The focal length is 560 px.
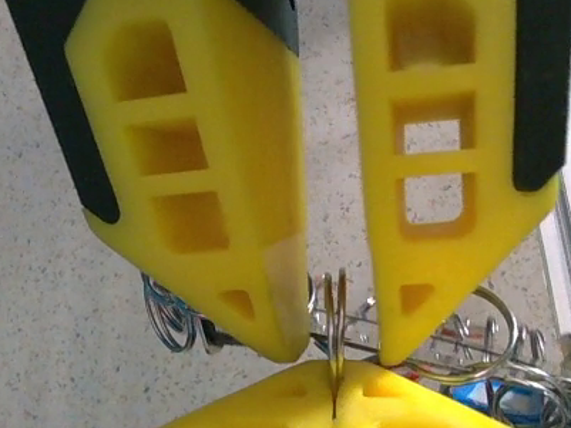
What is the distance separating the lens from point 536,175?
67 mm

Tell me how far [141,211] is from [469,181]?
4.6 centimetres

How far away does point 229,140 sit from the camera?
74 millimetres

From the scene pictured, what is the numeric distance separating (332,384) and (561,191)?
285mm

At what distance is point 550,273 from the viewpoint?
30.7 centimetres

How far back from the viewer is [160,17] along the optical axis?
0.068m

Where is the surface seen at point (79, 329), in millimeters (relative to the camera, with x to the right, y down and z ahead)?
(-143, 80, 399)

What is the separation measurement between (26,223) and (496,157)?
0.431m

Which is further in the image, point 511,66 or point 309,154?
point 309,154

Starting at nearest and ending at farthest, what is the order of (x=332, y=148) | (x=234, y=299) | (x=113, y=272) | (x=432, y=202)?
(x=234, y=299)
(x=432, y=202)
(x=332, y=148)
(x=113, y=272)

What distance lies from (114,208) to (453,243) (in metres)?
0.048

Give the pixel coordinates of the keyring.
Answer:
[335,302]

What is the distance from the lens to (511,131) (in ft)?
0.217

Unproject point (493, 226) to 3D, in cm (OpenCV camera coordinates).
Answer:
(2.8, 0.2, 7.2)

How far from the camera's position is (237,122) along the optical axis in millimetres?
76

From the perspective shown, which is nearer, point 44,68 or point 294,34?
point 44,68

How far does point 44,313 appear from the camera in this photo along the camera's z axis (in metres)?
0.412

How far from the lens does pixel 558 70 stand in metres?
0.062
